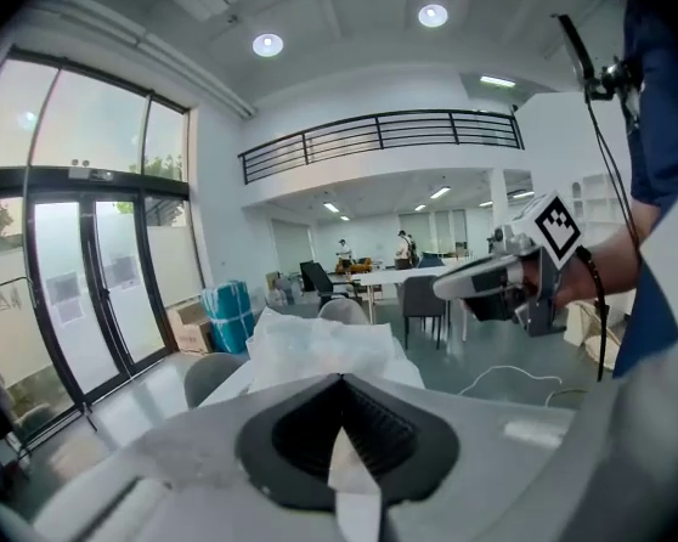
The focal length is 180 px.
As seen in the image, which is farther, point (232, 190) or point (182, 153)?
point (232, 190)

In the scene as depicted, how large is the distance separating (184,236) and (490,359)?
4.50 m

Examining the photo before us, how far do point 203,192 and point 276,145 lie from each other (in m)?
1.72

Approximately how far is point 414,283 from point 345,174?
2406 mm

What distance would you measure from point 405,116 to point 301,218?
418.1 cm

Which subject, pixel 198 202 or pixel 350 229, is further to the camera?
pixel 350 229

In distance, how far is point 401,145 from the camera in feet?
9.24

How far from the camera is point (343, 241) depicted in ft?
19.80

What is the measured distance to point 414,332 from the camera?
2.26 metres

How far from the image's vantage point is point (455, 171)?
2.77 meters

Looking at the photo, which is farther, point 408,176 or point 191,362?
point 408,176

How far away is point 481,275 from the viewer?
7.23 inches

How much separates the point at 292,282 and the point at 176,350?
2.82 m

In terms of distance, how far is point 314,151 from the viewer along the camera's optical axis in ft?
10.26

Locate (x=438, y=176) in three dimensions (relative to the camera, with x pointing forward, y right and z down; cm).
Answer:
(303.0, 185.7, -178.3)

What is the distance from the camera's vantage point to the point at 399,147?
2.73 m

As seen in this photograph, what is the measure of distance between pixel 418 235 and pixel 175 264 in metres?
6.22

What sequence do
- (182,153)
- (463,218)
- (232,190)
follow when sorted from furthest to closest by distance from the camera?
(463,218) → (232,190) → (182,153)

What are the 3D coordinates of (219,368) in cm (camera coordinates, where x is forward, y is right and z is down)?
(69.8, -55.9, 45.4)

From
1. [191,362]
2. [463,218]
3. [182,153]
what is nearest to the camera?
[191,362]

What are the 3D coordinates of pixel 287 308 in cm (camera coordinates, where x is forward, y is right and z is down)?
(388.1, -113.3, 81.3)

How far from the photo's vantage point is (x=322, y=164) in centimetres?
307.2

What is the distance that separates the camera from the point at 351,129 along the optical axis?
113.82 inches
